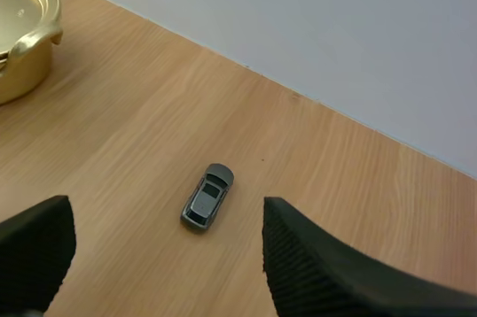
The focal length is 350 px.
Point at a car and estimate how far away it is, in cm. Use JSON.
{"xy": [206, 200], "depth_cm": 28.5}
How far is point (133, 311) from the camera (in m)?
0.24
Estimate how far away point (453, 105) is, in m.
0.34
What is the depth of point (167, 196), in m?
0.31
